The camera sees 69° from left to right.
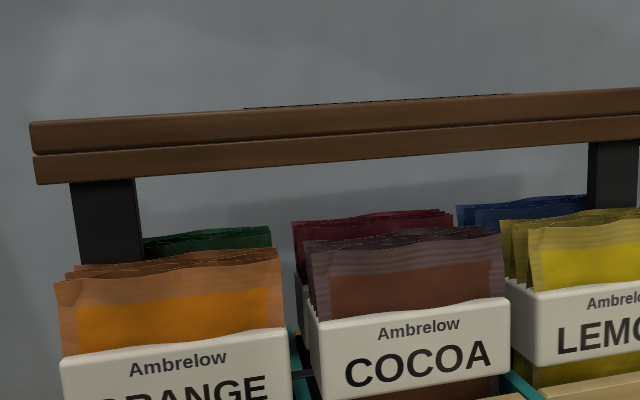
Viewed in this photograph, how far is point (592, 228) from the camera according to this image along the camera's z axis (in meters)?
0.177

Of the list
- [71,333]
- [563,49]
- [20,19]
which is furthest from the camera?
[563,49]

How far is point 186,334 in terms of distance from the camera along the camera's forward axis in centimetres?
15.5

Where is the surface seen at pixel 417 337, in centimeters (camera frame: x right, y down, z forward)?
(3.5, 5.0, 16.8)

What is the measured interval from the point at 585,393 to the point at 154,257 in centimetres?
17.5

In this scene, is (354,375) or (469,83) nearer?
(354,375)

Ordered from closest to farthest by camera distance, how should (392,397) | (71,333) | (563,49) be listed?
(71,333)
(392,397)
(563,49)

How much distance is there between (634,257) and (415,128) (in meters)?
0.100

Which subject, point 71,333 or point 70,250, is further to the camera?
point 70,250

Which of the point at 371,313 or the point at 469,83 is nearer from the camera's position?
the point at 371,313

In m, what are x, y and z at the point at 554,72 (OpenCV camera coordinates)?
(0.151, -0.082, 0.299)

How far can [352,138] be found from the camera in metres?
0.178

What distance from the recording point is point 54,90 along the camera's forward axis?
262 mm

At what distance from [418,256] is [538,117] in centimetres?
8.0

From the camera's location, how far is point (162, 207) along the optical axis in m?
0.279

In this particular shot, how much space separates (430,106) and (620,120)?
86mm

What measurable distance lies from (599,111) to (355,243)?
11.8cm

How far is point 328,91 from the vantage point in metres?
0.282

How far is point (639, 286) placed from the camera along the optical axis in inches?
7.17

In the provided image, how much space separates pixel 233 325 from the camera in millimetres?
159

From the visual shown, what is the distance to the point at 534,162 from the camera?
306mm

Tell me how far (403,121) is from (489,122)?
3.7cm

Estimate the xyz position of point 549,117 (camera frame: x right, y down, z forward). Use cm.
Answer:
(9.5, -3.4, 19.2)
